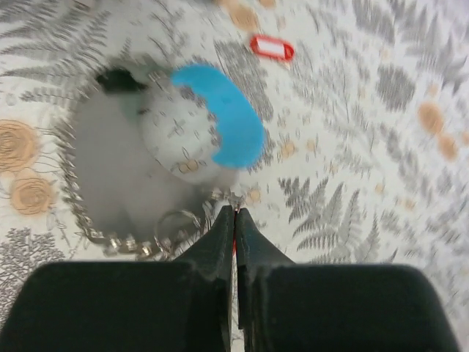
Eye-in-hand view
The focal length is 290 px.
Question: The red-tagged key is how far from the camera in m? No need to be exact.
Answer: 0.29

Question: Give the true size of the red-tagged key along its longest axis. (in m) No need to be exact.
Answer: 0.05

